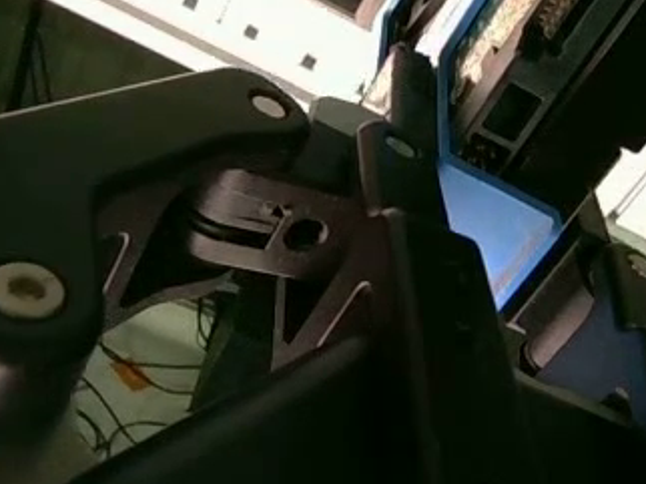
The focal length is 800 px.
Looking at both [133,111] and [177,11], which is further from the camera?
[177,11]

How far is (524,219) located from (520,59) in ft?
0.091

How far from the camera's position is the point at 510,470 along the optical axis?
0.241ft

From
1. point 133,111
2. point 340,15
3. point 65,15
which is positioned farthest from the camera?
point 65,15

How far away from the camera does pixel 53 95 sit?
147.0 centimetres

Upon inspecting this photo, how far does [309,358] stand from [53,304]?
0.026 m

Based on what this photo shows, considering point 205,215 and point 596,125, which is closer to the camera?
point 205,215

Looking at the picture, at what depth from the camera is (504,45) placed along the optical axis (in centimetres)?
13.4

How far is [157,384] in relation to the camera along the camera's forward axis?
1695 mm

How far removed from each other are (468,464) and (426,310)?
19mm

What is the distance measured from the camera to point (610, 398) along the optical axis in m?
0.105

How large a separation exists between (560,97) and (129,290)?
0.075 m

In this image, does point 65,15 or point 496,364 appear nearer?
point 496,364

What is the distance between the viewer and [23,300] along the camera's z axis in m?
0.073

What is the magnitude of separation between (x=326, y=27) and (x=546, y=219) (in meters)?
0.377

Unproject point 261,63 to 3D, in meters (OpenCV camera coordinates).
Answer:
(-0.038, -0.114, 0.508)

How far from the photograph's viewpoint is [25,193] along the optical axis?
83 mm

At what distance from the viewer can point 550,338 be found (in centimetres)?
13.0

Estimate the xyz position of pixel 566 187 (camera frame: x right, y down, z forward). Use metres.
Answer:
(0.043, -0.010, 0.137)

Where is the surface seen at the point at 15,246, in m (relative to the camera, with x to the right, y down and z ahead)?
(-0.028, 0.000, 0.077)

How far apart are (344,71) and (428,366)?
0.441 m

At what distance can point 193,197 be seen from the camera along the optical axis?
107mm

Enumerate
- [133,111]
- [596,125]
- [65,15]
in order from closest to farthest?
1. [133,111]
2. [596,125]
3. [65,15]
